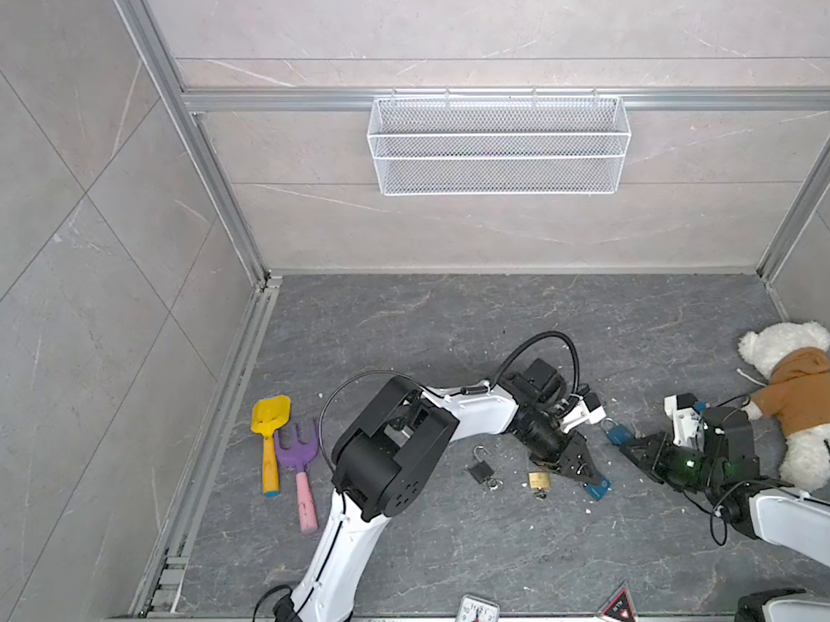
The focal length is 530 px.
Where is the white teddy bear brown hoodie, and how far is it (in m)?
(812, 405), 0.947 m
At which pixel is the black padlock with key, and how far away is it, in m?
(483, 473), 0.917 m
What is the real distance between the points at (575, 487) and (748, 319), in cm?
55.8
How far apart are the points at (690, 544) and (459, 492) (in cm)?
38.1
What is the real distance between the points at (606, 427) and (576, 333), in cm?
22.7
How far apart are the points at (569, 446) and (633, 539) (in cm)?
19.1
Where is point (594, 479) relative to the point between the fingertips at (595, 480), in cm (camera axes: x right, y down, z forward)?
-0.5, -0.6, -1.1
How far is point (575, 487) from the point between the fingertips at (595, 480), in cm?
4.2
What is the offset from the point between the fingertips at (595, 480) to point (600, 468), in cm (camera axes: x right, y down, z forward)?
1.7, -0.9, 4.3
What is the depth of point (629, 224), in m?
1.17
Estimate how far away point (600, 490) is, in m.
0.88
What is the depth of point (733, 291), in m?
1.21
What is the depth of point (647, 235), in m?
1.20
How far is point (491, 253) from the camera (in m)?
1.23
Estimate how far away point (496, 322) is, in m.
1.15
